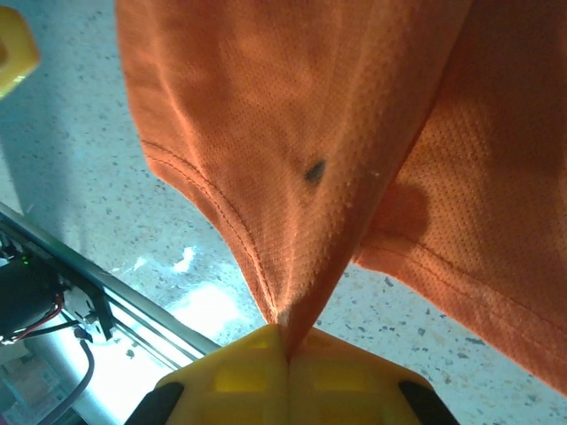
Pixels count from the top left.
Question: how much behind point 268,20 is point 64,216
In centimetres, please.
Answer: Approximately 18.2 cm

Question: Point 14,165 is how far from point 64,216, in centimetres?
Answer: Approximately 7.0 cm

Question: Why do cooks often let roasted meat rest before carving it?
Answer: Resting helps the meat hold on to more of its juices when it is cut.

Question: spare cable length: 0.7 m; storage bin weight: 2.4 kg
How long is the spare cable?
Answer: The spare cable is 0.7 m long.

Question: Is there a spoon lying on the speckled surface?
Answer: No, there's no spoon there.

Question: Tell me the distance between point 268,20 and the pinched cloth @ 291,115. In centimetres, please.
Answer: Approximately 2.8 cm

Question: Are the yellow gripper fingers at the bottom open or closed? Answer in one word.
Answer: Closed

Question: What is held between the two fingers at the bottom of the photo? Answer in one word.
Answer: Fabric

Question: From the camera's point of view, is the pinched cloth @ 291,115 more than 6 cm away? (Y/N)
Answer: Y

